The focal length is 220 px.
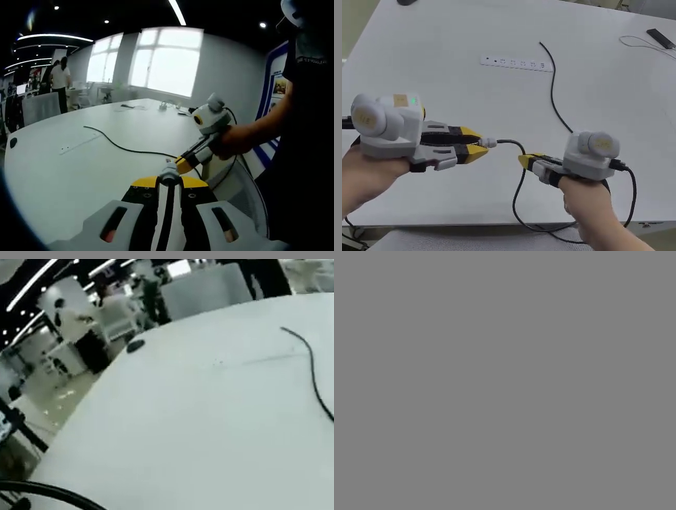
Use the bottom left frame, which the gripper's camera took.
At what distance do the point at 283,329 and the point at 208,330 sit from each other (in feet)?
0.978

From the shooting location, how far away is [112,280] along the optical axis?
3.421 metres

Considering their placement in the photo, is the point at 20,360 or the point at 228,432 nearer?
the point at 228,432

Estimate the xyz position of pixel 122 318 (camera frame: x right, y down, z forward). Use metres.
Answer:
(-0.615, -0.991, 3.041)

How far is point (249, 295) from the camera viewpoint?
3.351ft

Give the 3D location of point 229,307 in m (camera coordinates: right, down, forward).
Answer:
(0.306, -0.382, 0.985)

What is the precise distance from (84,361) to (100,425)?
3431mm

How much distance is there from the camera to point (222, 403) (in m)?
0.420

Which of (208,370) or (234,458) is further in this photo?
(208,370)

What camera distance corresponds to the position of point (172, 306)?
118.6 centimetres

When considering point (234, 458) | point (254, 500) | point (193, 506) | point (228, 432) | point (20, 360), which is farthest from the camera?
point (20, 360)

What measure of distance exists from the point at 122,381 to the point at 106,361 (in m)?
3.213

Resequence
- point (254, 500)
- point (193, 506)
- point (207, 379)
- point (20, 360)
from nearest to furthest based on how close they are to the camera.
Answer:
point (254, 500) < point (193, 506) < point (207, 379) < point (20, 360)

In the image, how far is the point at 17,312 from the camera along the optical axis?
497.1cm

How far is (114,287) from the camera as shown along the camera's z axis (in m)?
3.418

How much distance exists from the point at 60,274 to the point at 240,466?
673.1 centimetres

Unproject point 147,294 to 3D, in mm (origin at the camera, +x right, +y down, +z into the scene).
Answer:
(-213, -1213, 2726)

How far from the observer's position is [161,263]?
343.0cm

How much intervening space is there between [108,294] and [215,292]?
8.968 feet

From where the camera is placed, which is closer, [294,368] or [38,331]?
[294,368]

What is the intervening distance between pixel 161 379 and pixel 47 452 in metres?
0.413

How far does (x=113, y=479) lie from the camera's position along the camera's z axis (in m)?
0.365

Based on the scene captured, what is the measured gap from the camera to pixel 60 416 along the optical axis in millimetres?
3080
